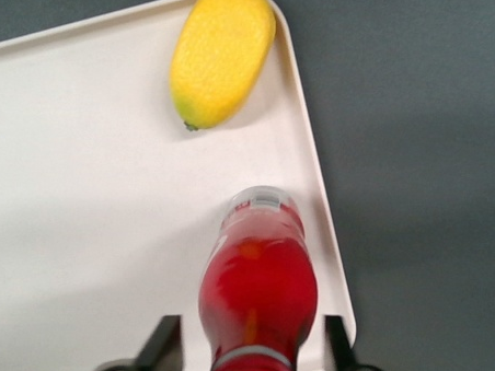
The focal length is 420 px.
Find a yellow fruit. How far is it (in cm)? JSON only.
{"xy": [222, 53], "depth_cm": 22.3}
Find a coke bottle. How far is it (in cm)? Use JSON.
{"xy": [256, 304], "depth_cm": 15.4}
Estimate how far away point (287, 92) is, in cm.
27.4
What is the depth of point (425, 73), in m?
0.276
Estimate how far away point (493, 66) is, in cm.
27.6
